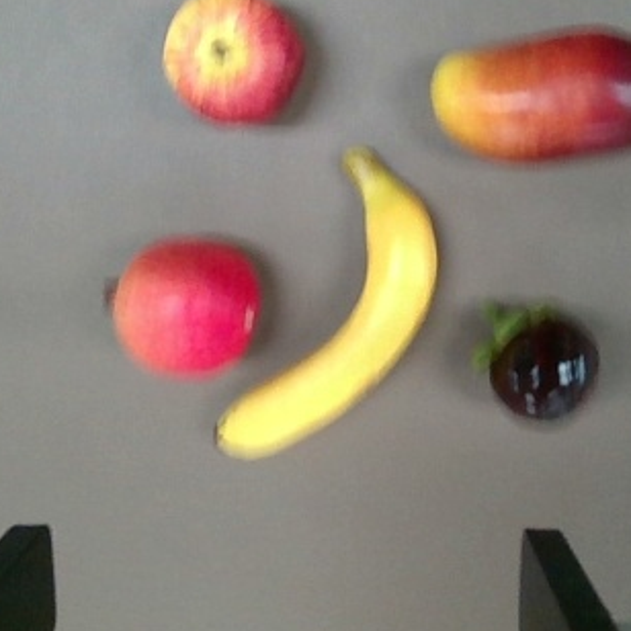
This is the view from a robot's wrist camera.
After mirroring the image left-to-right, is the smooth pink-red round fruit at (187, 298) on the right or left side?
Right

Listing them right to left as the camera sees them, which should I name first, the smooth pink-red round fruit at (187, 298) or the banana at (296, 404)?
The banana

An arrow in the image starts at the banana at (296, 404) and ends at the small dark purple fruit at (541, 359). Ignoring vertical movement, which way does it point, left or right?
Right

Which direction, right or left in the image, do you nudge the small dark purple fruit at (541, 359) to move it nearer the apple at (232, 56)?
Left

